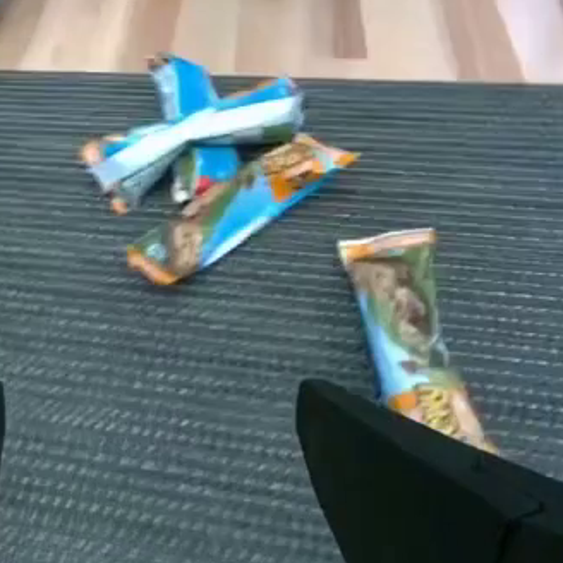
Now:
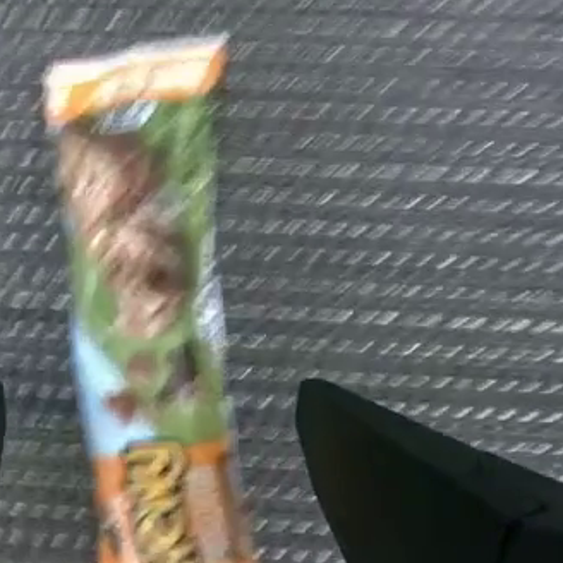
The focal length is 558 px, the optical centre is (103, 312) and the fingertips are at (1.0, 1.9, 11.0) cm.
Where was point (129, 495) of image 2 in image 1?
[421, 408]
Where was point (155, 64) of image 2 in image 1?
[400, 236]
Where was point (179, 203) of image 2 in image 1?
[422, 288]
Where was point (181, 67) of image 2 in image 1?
[415, 236]
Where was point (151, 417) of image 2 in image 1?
[426, 373]
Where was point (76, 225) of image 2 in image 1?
[370, 292]
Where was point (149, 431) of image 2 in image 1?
[426, 380]
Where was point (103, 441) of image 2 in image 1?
[400, 384]
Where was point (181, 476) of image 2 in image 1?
[448, 400]
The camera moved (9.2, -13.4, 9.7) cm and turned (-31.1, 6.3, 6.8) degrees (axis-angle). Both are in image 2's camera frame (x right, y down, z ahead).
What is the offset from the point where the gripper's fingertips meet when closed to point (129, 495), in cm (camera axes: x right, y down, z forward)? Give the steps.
Same point in image 1: (421, 408)
Lens distortion: small
Without the rotation = (421, 408) rotated by (31.1, -6.3, -6.8) degrees = (354, 61)
Parallax in y = 61 - 495 = -434 px
Pixels from centre = 61 - 312 = -251 px
Depth = (focal length * move down - pixels from centre * move ahead) / parallax = (558 * (-13.4) - (-251) * 9.7) / (-434) = (-7477.2 - (-2434.7)) / (-434) = -5042.5 / (-434) = 11.6 cm
Right of the camera = (x - centre x) * depth / focal length = (129 - 103) * 11.6 / 558 = 0.5 cm
Down from the camera = (y - centre y) * depth / focal length = (495 - 312) * 11.6 / 558 = 3.8 cm
Offset = (right, down, depth) - fingertips = (0.5, 3.8, 11.6) - (1.0, 1.9, 11.0) = (-0.5, 1.9, 0.6) cm
Between the fingers? no
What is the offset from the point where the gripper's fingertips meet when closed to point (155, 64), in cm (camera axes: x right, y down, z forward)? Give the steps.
Same point in image 1: (400, 236)
Lens distortion: small
Without the rotation = (400, 236) rotated by (31.1, -6.3, -6.8) degrees = (361, -164)
Parallax in y = -164 - 64 = -228 px
Pixels from centre = -164 - 312 = -476 px
Depth = (focal length * move down - pixels from centre * move ahead) / parallax = (558 * (-13.4) - (-476) * 9.7) / (-228) = (-7477.2 - (-4617.2)) / (-228) = -2860 / (-228) = 12.5 cm
Right of the camera = (x - centre x) * depth / focal length = (155 - 103) * 12.5 / 558 = 1.2 cm
Down from the camera = (y - centre y) * depth / focal length = (64 - 312) * 12.5 / 558 = -5.6 cm
Offset = (right, down, depth) - fingertips = (1.2, -5.6, 12.5) - (1.0, 1.9, 11.0) = (0.2, -7.5, 1.5) cm
Between the fingers? no
